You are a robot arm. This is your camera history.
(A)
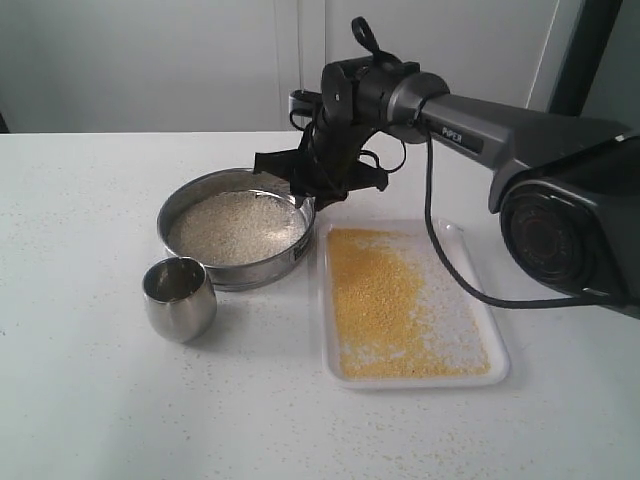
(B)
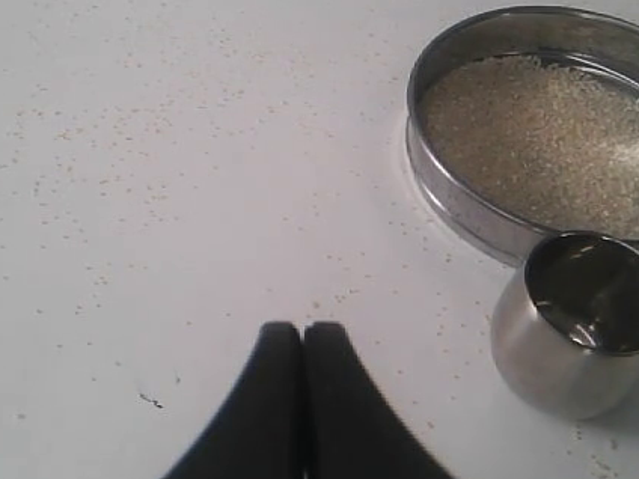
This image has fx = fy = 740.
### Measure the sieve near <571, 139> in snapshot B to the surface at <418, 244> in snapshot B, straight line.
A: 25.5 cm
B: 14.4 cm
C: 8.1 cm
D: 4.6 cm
B

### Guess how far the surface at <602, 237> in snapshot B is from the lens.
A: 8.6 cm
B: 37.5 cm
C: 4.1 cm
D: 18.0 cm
B

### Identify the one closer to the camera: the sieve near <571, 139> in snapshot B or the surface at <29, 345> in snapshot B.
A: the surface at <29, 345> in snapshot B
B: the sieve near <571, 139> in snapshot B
A

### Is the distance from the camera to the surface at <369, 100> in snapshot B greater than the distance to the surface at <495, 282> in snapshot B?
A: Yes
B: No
A

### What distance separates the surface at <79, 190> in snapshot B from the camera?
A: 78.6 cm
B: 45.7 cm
B

